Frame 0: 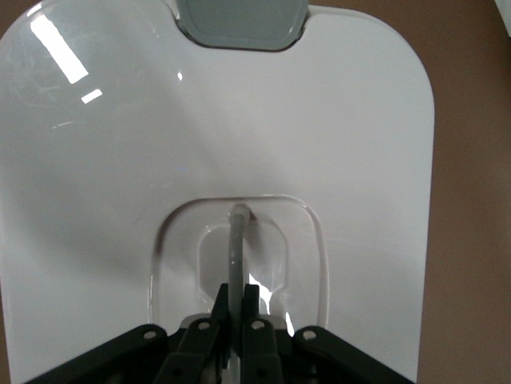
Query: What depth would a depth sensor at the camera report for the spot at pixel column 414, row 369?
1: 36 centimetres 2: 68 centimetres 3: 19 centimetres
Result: 3
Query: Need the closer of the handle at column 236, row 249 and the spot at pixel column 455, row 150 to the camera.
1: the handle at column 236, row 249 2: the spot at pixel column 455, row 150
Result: 1
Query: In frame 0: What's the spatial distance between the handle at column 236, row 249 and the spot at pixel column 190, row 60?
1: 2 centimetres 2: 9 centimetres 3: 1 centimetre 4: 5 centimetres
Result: 2
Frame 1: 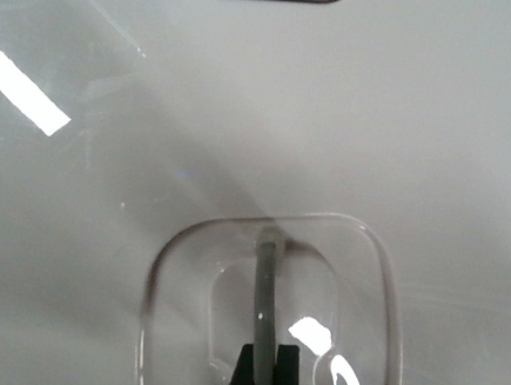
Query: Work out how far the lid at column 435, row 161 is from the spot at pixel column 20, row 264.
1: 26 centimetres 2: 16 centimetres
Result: 2
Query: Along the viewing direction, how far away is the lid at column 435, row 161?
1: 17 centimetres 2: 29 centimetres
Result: 1
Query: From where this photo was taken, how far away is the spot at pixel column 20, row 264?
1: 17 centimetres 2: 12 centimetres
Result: 1
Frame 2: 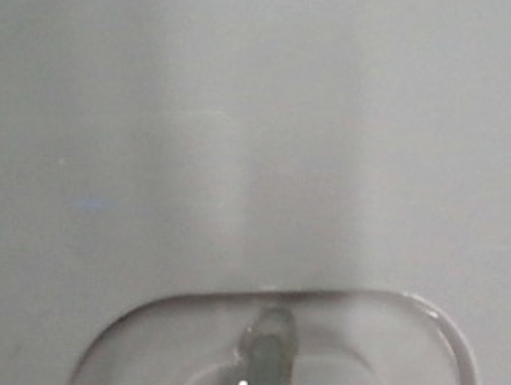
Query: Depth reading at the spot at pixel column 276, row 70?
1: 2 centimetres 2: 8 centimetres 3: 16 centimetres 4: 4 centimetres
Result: 3
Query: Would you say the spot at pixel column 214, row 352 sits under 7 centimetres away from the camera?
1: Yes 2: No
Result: 2
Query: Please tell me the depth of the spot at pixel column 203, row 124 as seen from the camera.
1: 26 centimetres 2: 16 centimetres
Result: 2
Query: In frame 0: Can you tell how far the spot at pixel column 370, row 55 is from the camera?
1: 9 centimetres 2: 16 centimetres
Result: 2
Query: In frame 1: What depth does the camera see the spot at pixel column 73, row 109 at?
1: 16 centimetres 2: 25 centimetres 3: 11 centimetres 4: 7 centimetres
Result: 1
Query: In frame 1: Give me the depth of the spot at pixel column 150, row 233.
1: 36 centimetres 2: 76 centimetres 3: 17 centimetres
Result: 3
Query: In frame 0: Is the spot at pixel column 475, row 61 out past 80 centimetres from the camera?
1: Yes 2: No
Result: 2
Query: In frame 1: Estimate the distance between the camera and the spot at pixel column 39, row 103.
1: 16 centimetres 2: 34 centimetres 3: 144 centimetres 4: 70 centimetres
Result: 1
